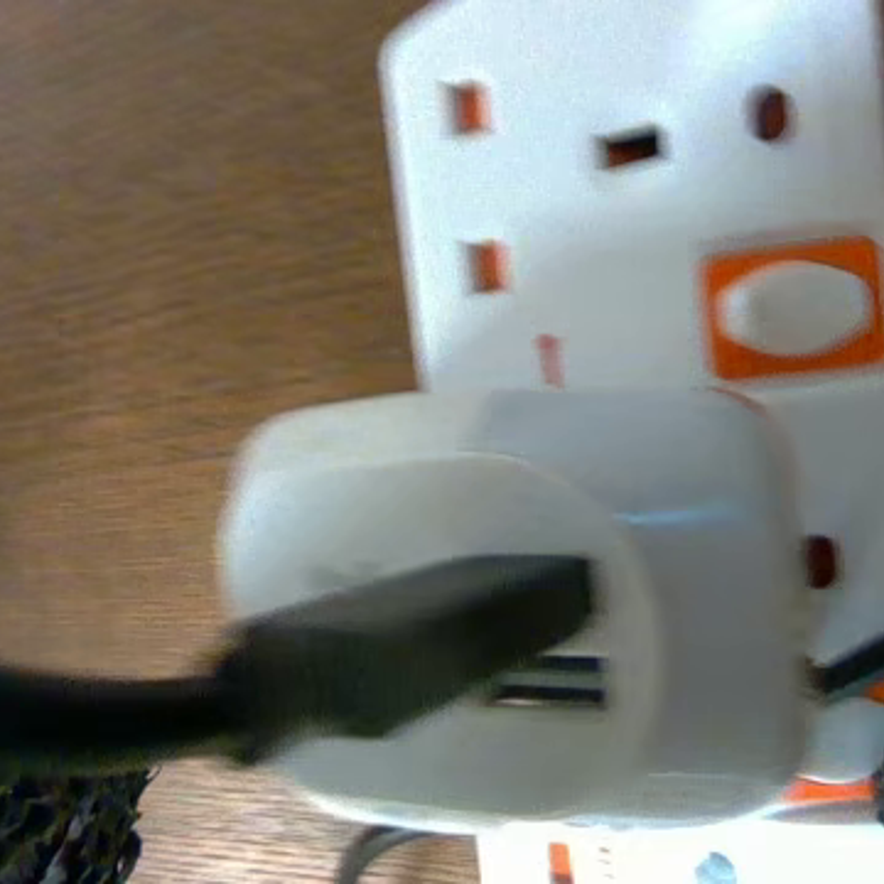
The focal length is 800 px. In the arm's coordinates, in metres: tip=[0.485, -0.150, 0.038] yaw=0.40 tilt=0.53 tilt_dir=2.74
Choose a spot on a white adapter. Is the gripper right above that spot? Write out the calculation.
White adapter: pixel (642, 732)
Spot straight below the gripper: (521, 732)
Error right in the image ≈ 0.018 m
Error up in the image ≈ 0.010 m
Image right, in the arm's axes = (cos(yaw), sin(yaw)) = (cos(0.40), sin(0.40)) = (0.921, 0.389)
Image up, in the arm's axes = (-sin(yaw), cos(yaw)) = (-0.389, 0.921)
Move = error right · image right + error up · image up = 0.018 · (0.921, 0.389) + 0.010 · (-0.389, 0.921) = (0.013, 0.016) m
New position = tip + move = (0.485, -0.150) + (0.013, 0.016) = (0.498, -0.134) m
Length of the move = √(0.013² + 0.016²) = 0.021 m
Lined up (within 0.02 m)? 0.021 ≥ 0.02, so no
